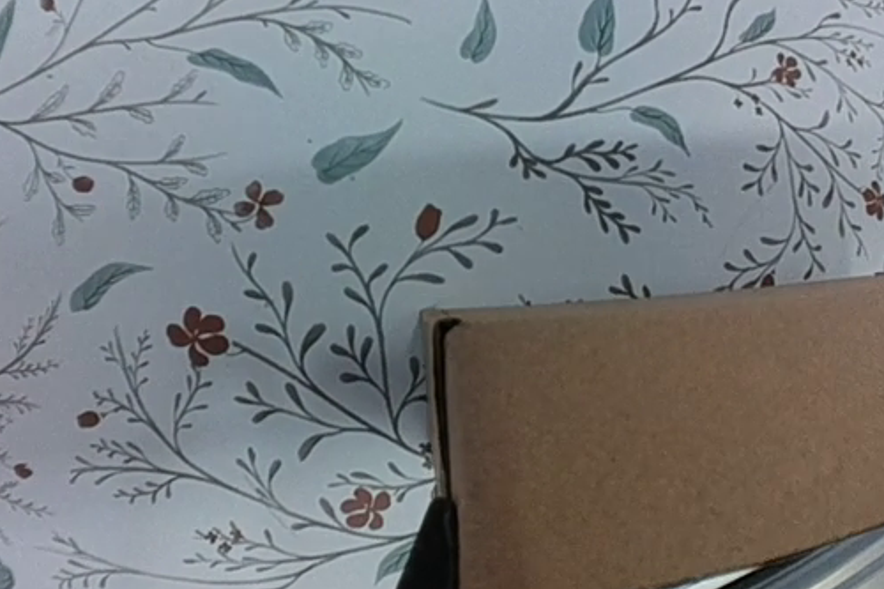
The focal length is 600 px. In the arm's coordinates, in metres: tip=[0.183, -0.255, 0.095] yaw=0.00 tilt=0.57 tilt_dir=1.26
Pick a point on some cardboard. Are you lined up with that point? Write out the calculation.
Cardboard: at (632, 448)
Spot straight below the gripper: (464, 526)
Gap right in the image: about 0.021 m
Gap up in the image: about 0.017 m
Image right, in the arm's axes = (cos(yaw), sin(yaw)) = (cos(0.00), sin(0.00)) = (1.000, 0.000)
Image up, in the arm's axes = (-sin(yaw), cos(yaw)) = (0.000, 1.000)
Move = gap right * image right + gap up * image up = 0.021 * (1.000, 0.000) + 0.017 * (0.000, 1.000) = (0.021, 0.017) m
Goal = tip + move = (0.183, -0.255) + (0.021, 0.017) = (0.204, -0.238) m
Distance to move = sqrt(0.021^2 + 0.017^2) = 0.027 m
Lined up (within 0.02 m)? 0.027 >= 0.02, so no
